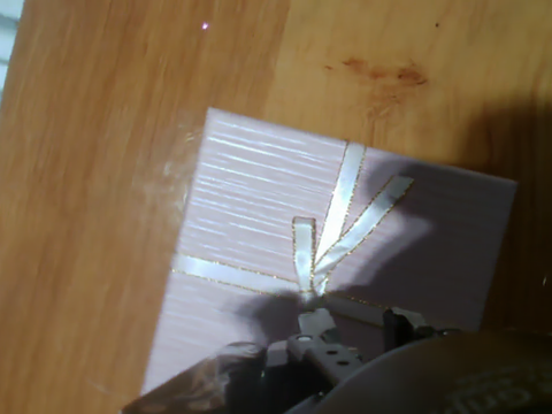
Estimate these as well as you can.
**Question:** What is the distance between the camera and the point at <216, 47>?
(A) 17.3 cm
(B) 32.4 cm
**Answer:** B

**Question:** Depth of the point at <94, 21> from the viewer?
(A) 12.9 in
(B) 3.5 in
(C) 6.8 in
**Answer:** A

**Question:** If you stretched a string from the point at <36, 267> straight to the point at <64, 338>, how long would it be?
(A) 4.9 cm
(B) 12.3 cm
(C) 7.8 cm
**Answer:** A

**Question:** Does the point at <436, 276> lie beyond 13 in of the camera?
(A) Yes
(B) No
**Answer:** B

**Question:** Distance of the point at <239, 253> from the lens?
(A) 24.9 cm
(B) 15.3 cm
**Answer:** A

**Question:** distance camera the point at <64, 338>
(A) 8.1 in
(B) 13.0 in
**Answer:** B

